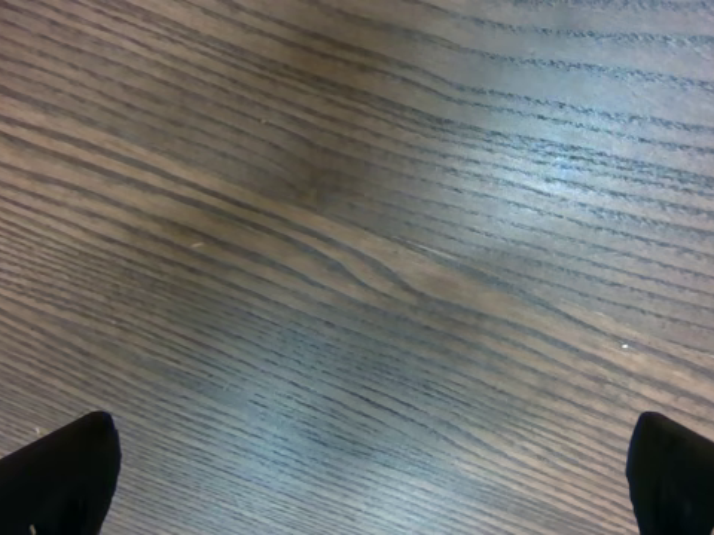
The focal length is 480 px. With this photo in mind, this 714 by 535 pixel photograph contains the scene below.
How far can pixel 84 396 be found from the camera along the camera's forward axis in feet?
0.619

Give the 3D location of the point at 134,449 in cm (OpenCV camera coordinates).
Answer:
(-8.8, 7.2, 19.2)

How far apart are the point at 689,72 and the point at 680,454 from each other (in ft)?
0.393

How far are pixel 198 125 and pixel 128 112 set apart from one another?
2.4 cm

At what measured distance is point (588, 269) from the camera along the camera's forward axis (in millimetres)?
157

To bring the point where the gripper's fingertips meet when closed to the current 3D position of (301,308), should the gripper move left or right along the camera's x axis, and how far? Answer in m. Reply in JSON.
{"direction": "left", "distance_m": 0.021}

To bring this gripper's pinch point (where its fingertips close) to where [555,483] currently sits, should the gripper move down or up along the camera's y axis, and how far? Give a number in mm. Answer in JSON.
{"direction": "down", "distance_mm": 47}

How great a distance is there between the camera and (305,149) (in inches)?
6.19

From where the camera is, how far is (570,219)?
0.504ft

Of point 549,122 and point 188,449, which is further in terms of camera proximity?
point 188,449

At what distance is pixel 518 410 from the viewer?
0.562 ft

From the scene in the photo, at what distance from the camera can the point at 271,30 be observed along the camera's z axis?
0.150 metres

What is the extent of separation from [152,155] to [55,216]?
0.044m

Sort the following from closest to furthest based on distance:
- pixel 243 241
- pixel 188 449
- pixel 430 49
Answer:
pixel 430 49, pixel 243 241, pixel 188 449

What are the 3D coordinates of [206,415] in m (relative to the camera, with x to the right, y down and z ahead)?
(-0.058, 0.057, 0.185)

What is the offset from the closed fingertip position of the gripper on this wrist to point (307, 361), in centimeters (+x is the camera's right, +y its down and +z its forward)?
(-1.9, 0.0, 8.0)

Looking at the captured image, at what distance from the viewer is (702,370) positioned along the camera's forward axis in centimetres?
16.1

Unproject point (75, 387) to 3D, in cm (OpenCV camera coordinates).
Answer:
(-10.9, 4.6, 18.8)

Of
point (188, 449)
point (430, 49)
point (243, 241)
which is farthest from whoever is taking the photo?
point (188, 449)

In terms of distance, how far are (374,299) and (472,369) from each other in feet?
0.140

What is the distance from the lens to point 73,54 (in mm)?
158

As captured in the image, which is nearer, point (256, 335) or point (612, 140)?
point (612, 140)

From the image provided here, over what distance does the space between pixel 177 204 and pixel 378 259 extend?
7.1cm

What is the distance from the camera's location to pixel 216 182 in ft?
0.535

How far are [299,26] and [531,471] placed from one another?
174mm

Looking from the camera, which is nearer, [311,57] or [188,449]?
[311,57]

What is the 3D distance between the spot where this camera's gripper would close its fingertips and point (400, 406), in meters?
0.084
